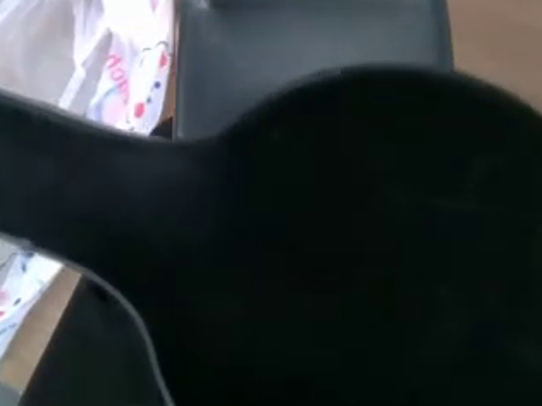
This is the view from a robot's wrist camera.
Q1. Is it more than 0.6 metres from the camera to point (0, 38)?
A1. No.

Q2. Is it more than 0.2 metres from the camera to point (0, 23)?
A2. Yes.

Q3. Is it more than 0.1 metres from the camera to point (21, 301)?
A3. Yes.

Q4. Is it more than 0.2 metres from the camera to point (150, 11)?
A4. Yes.

Q5. Is it more than 0.8 metres from the camera to point (152, 50)?
A5. No.

